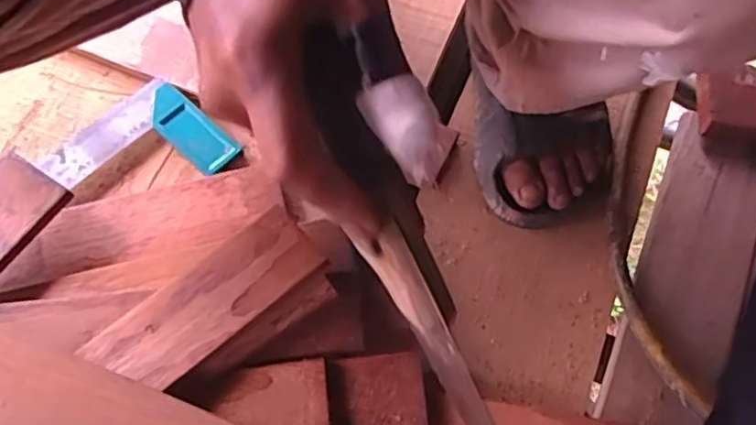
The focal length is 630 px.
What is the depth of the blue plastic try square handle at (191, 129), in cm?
57.1
